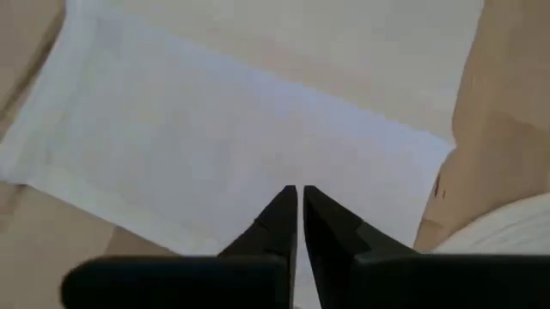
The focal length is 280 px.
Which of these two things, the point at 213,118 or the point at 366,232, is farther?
the point at 213,118

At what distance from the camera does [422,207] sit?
16.3 centimetres

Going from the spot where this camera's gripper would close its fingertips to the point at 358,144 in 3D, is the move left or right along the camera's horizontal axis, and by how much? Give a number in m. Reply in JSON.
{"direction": "right", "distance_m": 0.040}

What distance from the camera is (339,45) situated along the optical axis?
174 millimetres

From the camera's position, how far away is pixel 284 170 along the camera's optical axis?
0.160 metres

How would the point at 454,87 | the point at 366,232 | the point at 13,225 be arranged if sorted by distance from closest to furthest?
the point at 366,232 < the point at 13,225 < the point at 454,87

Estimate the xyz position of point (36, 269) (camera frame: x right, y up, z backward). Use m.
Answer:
(-0.123, -0.059, -0.144)

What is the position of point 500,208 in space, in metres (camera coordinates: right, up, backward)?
(0.136, -0.032, -0.166)

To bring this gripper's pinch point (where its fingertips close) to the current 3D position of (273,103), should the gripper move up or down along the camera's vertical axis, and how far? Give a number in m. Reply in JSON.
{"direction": "up", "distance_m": 0.049}

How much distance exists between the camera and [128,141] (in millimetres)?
156

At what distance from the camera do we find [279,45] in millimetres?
170

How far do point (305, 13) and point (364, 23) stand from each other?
0.039 metres

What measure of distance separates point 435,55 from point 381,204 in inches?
4.08

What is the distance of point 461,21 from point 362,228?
188 mm

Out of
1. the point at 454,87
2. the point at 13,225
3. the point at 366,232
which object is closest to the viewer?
the point at 366,232

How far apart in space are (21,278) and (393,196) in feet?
0.672

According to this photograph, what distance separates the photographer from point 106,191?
0.497 ft

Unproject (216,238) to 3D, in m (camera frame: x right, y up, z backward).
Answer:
(-0.031, -0.046, -0.153)

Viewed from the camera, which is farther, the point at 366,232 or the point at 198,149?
the point at 198,149

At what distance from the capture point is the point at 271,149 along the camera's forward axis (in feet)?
0.531

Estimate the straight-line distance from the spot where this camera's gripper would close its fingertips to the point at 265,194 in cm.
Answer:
5.1

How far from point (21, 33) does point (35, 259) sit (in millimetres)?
127

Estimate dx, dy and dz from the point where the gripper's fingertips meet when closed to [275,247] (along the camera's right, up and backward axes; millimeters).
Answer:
(-10, -2, 48)

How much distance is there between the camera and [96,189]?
0.497 ft

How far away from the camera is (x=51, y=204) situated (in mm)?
149

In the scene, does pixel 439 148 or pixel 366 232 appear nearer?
pixel 366 232

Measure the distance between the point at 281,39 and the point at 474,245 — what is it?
0.549 ft
